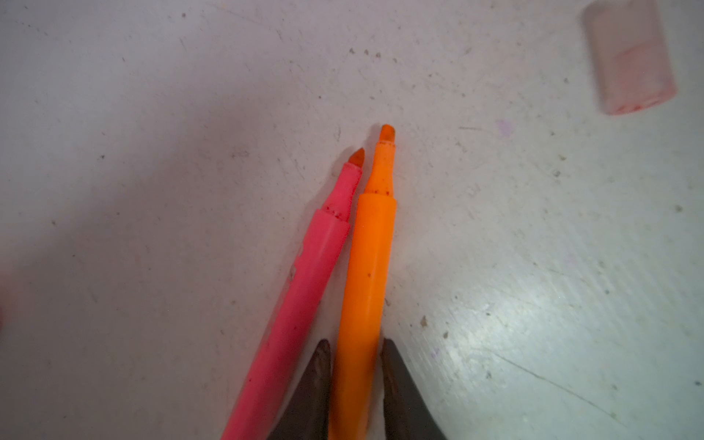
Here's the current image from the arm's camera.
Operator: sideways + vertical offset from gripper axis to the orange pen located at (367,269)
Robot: You'd move 5 mm right and 34 mm up.
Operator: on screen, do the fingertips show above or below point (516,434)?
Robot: The fingertips appear above point (516,434) in the camera image.
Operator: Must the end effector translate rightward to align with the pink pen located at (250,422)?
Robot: nope
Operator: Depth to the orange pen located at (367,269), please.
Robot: About 86 mm from the camera.
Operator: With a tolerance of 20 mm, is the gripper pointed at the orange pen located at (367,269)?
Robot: nope
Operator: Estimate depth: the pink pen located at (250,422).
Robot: The depth is 90 mm.
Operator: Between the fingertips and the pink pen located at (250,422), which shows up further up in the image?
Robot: In the image, the fingertips appear further up.
